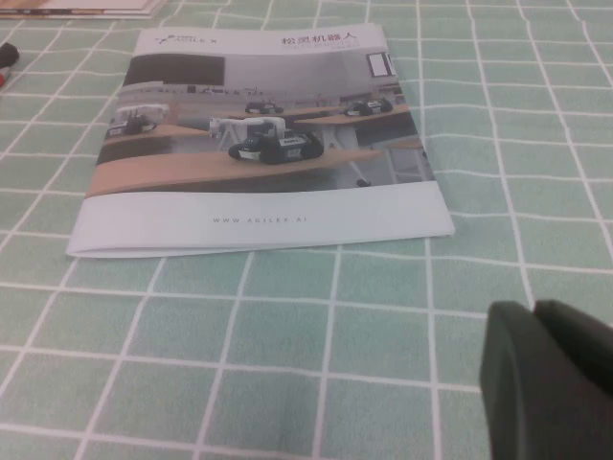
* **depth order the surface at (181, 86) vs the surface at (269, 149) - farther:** The surface at (181, 86).
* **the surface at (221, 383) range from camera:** 26 centimeters.
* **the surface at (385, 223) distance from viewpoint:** 33 centimeters.
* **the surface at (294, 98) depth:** 44 centimeters.
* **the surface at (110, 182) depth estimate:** 36 centimeters.
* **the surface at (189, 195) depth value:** 35 centimeters.
